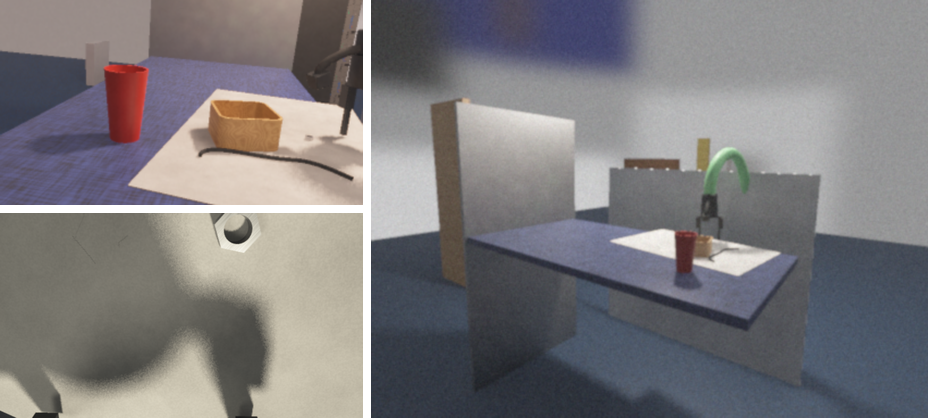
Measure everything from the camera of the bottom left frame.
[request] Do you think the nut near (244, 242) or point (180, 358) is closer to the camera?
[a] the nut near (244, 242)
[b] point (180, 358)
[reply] a
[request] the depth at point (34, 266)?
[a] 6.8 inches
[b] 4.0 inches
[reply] b
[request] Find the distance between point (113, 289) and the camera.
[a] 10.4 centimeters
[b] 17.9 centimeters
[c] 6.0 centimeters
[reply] a
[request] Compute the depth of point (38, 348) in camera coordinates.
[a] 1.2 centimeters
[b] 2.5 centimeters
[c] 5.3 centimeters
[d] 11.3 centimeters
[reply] d
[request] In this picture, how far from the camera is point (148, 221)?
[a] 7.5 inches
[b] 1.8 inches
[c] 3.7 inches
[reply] c
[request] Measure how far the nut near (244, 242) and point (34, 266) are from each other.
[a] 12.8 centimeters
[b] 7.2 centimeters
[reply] b
